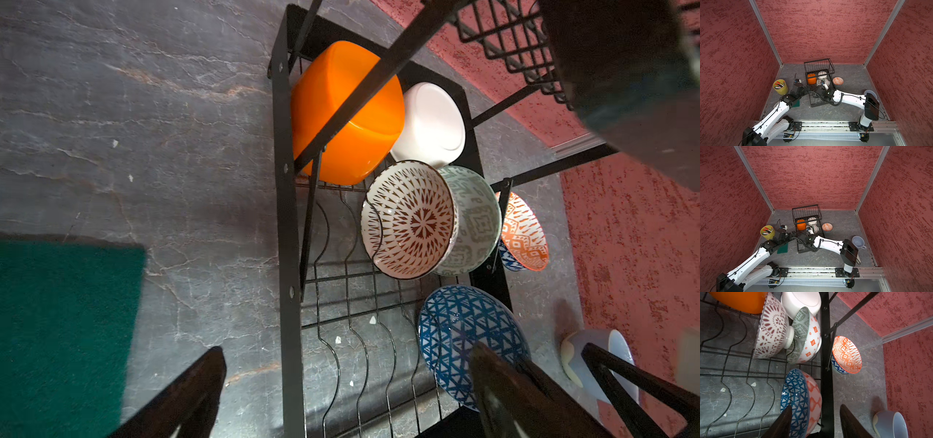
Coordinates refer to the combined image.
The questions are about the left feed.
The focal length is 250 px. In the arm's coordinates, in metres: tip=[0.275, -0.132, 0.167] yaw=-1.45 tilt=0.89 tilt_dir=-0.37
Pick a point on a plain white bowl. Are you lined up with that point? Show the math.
Plain white bowl: at (430, 121)
Going straight down, the gripper lands at: (256, 323)
Offset right in the image ≈ 0.163 m
Offset up in the image ≈ 0.210 m
Image right, in the arm's axes = (cos(yaw), sin(yaw)) = (cos(-1.45), sin(-1.45)) = (0.121, -0.993)
Image up, in the arm's axes = (-sin(yaw), cos(yaw)) = (0.993, 0.121)
Move = offset right × image right + offset up × image up = 0.163 × (0.121, -0.993) + 0.210 × (0.993, 0.121) = (0.228, -0.136) m
New position = tip + move = (0.275, -0.132) + (0.228, -0.136) = (0.503, -0.268) m
Length of the move = √(0.228² + (-0.136)²) = 0.265 m
Lined up (within 0.02 m)? 0.265 ≥ 0.02, so no
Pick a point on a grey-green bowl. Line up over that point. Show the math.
Grey-green bowl: at (477, 223)
Going straight down, the gripper lands at: (256, 323)
Offset right in the image ≈ 0.231 m
Offset up in the image ≈ 0.101 m
Image right, in the arm's axes = (cos(yaw), sin(yaw)) = (cos(-1.45), sin(-1.45)) = (0.121, -0.993)
Image up, in the arm's axes = (-sin(yaw), cos(yaw)) = (0.993, 0.121)
Move = offset right × image right + offset up × image up = 0.231 × (0.121, -0.993) + 0.101 × (0.993, 0.121) = (0.128, -0.217) m
New position = tip + move = (0.275, -0.132) + (0.128, -0.217) = (0.403, -0.349) m
Length of the move = √(0.128² + (-0.217)²) = 0.252 m
Lined up before moving (within 0.02 m)? 0.252 ≥ 0.02, so no
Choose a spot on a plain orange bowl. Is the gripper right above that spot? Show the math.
Plain orange bowl: at (370, 145)
Going straight down, the gripper lands at: (256, 323)
Offset right in the image ≈ 0.063 m
Offset up in the image ≈ 0.141 m
Image right, in the arm's axes = (cos(yaw), sin(yaw)) = (cos(-1.45), sin(-1.45)) = (0.121, -0.993)
Image up, in the arm's axes = (-sin(yaw), cos(yaw)) = (0.993, 0.121)
Move = offset right × image right + offset up × image up = 0.063 × (0.121, -0.993) + 0.141 × (0.993, 0.121) = (0.148, -0.045) m
New position = tip + move = (0.275, -0.132) + (0.148, -0.045) = (0.423, -0.177) m
Length of the move = √(0.148² + (-0.045)²) = 0.155 m
Lined up (within 0.02 m)? 0.155 ≥ 0.02, so no
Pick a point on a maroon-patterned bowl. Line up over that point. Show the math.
Maroon-patterned bowl: at (409, 223)
Going straight down, the gripper lands at: (256, 323)
Offset right in the image ≈ 0.157 m
Offset up in the image ≈ 0.100 m
Image right, in the arm's axes = (cos(yaw), sin(yaw)) = (cos(-1.45), sin(-1.45)) = (0.121, -0.993)
Image up, in the arm's axes = (-sin(yaw), cos(yaw)) = (0.993, 0.121)
Move = offset right × image right + offset up × image up = 0.157 × (0.121, -0.993) + 0.100 × (0.993, 0.121) = (0.118, -0.144) m
New position = tip + move = (0.275, -0.132) + (0.118, -0.144) = (0.393, -0.276) m
Length of the move = √(0.118² + (-0.144)²) = 0.186 m
Lined up before moving (within 0.02 m)? 0.186 ≥ 0.02, so no
